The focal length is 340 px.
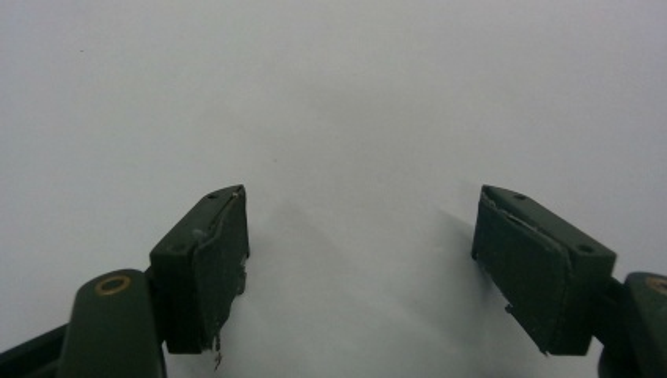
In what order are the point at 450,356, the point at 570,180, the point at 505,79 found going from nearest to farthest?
1. the point at 450,356
2. the point at 570,180
3. the point at 505,79

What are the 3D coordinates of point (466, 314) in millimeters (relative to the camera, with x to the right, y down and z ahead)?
(38, 36, 97)

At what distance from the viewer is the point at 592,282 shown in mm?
62

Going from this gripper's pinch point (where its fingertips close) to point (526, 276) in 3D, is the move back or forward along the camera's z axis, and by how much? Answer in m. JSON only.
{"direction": "back", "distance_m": 0.040}

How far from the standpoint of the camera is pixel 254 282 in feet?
0.33

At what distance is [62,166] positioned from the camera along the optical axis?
0.395 ft

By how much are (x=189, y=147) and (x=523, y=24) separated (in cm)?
15.9

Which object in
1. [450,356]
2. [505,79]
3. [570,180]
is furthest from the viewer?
[505,79]

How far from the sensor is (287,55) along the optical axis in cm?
14.8

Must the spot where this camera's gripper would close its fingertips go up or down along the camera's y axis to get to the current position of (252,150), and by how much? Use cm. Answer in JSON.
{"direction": "up", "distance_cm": 2.0}

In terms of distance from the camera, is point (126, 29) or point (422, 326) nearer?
point (422, 326)

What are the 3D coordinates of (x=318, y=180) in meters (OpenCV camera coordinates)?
(-0.005, -0.003, 0.117)

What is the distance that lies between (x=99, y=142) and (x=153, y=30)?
6.4cm

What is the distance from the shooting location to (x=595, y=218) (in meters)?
0.11

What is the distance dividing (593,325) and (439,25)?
139 mm

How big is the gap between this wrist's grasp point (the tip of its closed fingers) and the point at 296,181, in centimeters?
2.3

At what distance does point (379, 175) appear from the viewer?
0.12m

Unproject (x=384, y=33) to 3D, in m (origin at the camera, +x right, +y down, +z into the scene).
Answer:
(0.024, -0.071, 0.156)

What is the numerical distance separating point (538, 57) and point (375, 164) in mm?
94

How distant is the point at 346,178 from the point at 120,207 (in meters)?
0.08

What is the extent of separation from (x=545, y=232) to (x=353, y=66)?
103 millimetres

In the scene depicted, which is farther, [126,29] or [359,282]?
[126,29]

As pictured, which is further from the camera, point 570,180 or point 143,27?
point 143,27

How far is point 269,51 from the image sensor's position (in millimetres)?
150

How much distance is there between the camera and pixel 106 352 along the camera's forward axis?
45mm

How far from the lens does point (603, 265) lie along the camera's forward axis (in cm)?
6.1

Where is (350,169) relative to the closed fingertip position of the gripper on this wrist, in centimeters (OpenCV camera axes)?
(-0.3, -1.3, 0.7)
